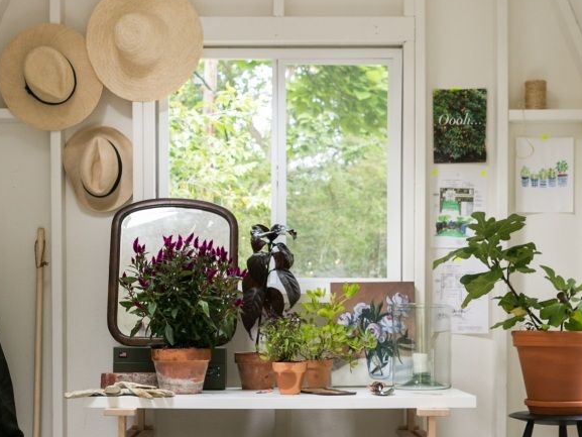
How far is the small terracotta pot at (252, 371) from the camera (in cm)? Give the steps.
Opposite edges: (237, 371), (273, 371)
Actual size ≈ 13.2 cm
Apparent size = 273 - 237 = 36 px
Focal length ≈ 970 px
Depth = focal length * actual size / apparent size = 970 * 13.2 / 36 = 355.7 cm
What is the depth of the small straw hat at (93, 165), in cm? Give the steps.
Opposite edges: (97, 126), (97, 214)
Actual size ≈ 34.8 cm
Apparent size = 214 - 126 = 88 px
Depth = focal length * actual size / apparent size = 970 * 34.8 / 88 = 383.6 cm
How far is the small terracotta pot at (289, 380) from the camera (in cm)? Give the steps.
Opposite edges: (272, 369), (306, 369)
Actual size ≈ 11.5 cm
Apparent size = 306 - 272 = 34 px
Depth = focal length * actual size / apparent size = 970 * 11.5 / 34 = 328.1 cm
